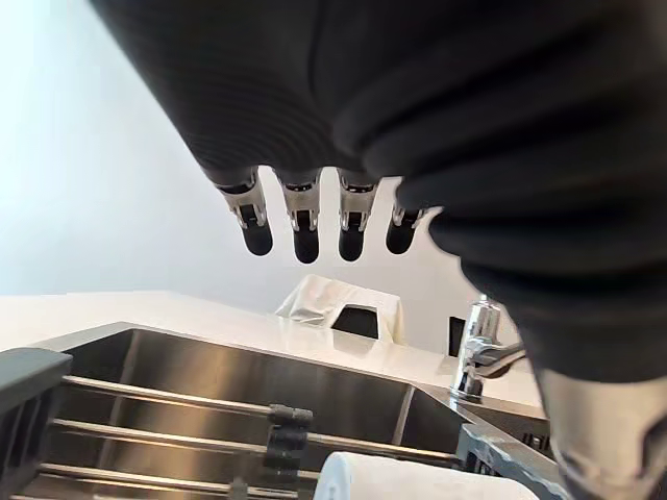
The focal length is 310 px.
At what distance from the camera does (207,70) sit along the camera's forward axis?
67 mm

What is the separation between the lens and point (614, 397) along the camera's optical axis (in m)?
0.072

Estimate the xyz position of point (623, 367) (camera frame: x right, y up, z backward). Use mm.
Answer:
(58, -22, -65)

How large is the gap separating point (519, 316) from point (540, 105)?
0.147ft

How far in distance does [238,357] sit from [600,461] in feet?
1.285

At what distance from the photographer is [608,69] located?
0.046 m

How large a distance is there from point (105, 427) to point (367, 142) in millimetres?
225

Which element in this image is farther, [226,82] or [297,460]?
[297,460]

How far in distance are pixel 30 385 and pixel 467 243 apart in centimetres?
18.8

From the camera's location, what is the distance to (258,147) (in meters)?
0.088

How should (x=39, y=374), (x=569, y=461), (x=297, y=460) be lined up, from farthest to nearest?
1. (x=297, y=460)
2. (x=39, y=374)
3. (x=569, y=461)

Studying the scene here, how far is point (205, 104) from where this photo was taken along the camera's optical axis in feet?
0.245

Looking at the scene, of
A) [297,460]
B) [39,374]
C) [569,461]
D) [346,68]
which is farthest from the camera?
[297,460]

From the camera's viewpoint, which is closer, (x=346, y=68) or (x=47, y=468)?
(x=346, y=68)

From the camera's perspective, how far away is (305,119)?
0.075 meters

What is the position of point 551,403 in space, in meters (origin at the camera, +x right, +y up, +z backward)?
(0.054, -0.037, -0.082)

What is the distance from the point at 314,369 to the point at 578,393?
0.391 m

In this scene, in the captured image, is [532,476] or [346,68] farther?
[532,476]

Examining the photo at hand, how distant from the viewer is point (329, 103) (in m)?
0.068

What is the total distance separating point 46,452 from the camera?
17.0 centimetres

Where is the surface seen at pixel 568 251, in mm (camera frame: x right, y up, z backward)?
(41, 1, -57)

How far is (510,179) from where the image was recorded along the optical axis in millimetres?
56

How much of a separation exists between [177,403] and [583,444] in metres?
0.216
